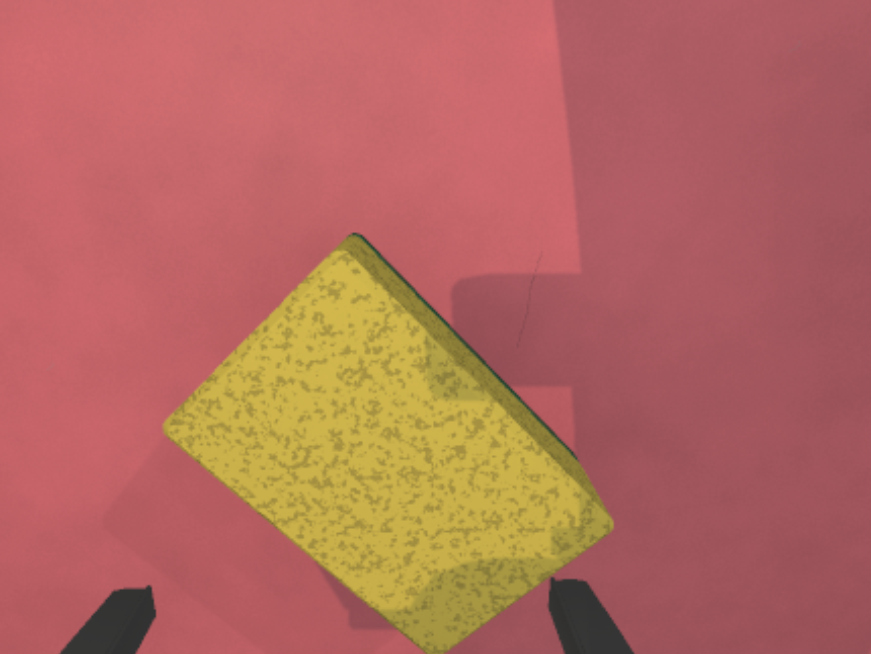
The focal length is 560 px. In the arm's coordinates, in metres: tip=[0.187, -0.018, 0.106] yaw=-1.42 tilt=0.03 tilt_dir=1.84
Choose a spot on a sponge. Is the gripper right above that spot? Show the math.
Sponge: pixel (391, 452)
Where the gripper would land: (365, 502)
Offset right in the image ~ 0.006 m
Offset up in the image ~ 0.013 m
Image right, in the arm's axes = (cos(yaw), sin(yaw)) = (cos(-1.42), sin(-1.42)) = (0.150, -0.989)
Image up, in the arm's axes = (-sin(yaw), cos(yaw)) = (0.989, 0.150)
Move = offset right * image right + offset up * image up = 0.006 * (0.150, -0.989) + 0.013 * (0.989, 0.150) = (0.014, -0.004) m
Goal = tip + move = (0.187, -0.018) + (0.014, -0.004) = (0.201, -0.022) m
Distance to move = sqrt(0.014**2 + (-0.004)**2) = 0.015 m
Lined up (within 0.02 m)? 0.015 < 0.02, so yes
